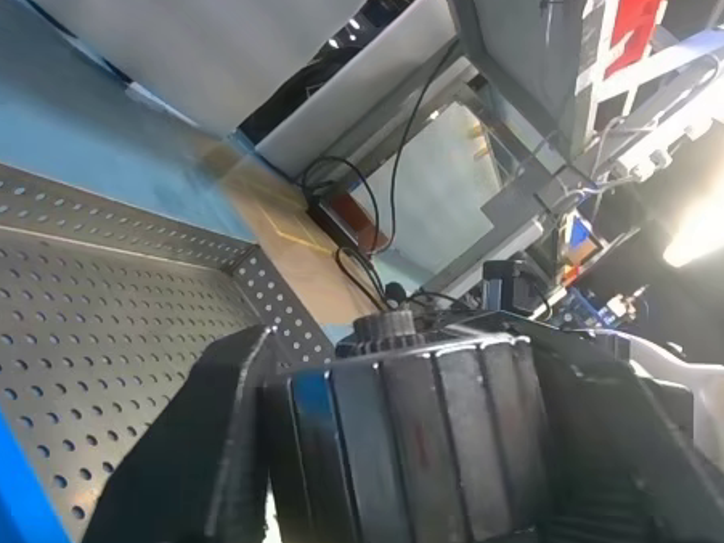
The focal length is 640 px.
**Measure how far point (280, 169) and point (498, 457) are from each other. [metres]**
approximately 1.148m

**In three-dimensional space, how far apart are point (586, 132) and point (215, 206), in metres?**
approximately 0.601m

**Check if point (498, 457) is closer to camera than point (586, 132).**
yep

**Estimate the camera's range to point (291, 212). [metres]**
approximately 1.028m

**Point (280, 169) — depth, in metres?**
approximately 1.193m

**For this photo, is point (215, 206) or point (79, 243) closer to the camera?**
point (79, 243)

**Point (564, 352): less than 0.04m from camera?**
nope

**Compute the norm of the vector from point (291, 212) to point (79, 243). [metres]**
approximately 0.652m

